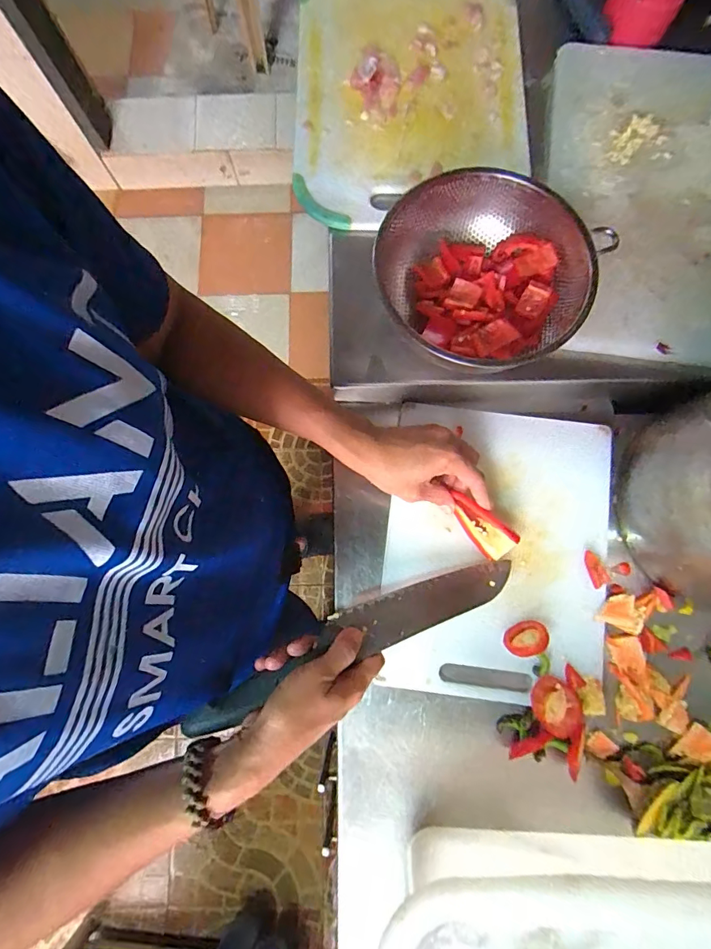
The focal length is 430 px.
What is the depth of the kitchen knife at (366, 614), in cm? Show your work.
Opposite edges: (180, 724), (509, 562)
Actual size parallel to the image plane ≈ 31.0 cm
Size in pixels = √((509 - 180)² + (724 - 562)²) = 367 px
Depth = focal length · actual size / size in pixels = 430 · 31.0 / 367 = 36.3 cm
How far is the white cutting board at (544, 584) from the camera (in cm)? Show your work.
Opposite edges: (494, 413), (494, 701)
Actual size parallel to the image plane ≈ 28.2 cm
Size in pixels = 701 - 413 = 288 px
Depth = focal length · actual size / size in pixels = 430 · 28.2 / 288 = 42.1 cm
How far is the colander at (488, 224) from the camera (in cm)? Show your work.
Opposite edges: (373, 269), (599, 269)
Actual size parallel to the image plane ≈ 21.0 cm
Size in pixels = 599 - 373 = 226 px
Depth = focal length · actual size / size in pixels = 430 · 21.0 / 226 = 40.0 cm
